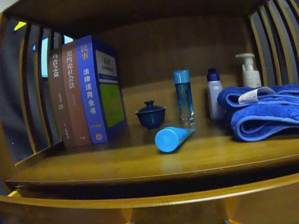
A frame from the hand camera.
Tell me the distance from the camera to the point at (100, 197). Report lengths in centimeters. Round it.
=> In camera coordinates, the point at (100, 197) has a depth of 17 cm.
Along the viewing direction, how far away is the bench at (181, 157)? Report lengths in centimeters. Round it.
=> The bench at (181, 157) appears at a camera distance of 20 cm.
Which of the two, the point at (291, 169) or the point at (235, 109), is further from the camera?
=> In terms of distance to the camera, between the point at (291, 169) and the point at (235, 109) the larger belongs to the point at (235, 109).
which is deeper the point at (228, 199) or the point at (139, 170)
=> Out of the point at (228, 199) and the point at (139, 170), the one further from the camera is the point at (139, 170).
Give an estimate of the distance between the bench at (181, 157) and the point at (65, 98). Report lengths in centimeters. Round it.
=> distance from the bench at (181, 157) to the point at (65, 98) is roughly 30 cm
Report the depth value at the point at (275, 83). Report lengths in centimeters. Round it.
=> The point at (275, 83) sits 40 cm from the camera.
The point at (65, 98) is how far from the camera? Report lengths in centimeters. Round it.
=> The camera is separated from the point at (65, 98) by 37 cm.
